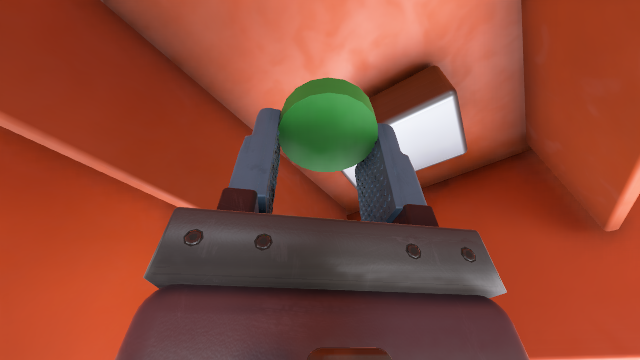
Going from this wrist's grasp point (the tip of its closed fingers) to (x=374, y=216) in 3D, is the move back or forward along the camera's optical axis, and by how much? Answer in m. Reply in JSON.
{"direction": "back", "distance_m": 0.025}

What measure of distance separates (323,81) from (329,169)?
0.153 feet

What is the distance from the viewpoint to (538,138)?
0.24 m

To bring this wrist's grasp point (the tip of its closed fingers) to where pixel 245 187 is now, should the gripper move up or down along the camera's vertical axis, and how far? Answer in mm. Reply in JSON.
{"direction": "down", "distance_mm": 23}

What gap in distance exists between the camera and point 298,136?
0.361 ft

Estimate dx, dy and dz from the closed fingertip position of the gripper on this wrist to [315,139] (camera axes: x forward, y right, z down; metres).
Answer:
(-0.018, -0.004, 0.001)

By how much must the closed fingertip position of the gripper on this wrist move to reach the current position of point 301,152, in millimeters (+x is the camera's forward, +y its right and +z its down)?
(-12, -11, 6)

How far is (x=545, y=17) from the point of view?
0.504ft

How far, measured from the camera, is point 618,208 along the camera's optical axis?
17.1 centimetres

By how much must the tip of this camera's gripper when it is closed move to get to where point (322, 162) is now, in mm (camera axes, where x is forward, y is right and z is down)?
(-6, 0, 11)

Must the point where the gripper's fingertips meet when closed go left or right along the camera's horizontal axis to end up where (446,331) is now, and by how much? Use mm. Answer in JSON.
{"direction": "right", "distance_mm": 29}

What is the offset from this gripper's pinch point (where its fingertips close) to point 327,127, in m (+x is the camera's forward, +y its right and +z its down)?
(-0.024, 0.002, -0.004)

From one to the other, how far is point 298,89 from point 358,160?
47mm

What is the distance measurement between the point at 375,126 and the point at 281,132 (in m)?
0.04

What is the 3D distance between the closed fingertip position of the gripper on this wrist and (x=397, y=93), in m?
0.12

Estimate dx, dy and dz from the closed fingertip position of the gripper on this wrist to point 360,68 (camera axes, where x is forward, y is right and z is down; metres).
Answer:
(0.079, 0.035, -0.081)

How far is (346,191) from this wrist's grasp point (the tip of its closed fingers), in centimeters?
22.8

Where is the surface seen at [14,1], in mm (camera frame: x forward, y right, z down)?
(126, -167, -98)

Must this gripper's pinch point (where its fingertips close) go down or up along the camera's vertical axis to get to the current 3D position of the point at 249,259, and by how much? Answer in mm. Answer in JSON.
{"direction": "down", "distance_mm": 41}

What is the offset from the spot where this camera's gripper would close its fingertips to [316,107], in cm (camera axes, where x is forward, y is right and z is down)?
(-3.2, -0.3, -1.0)
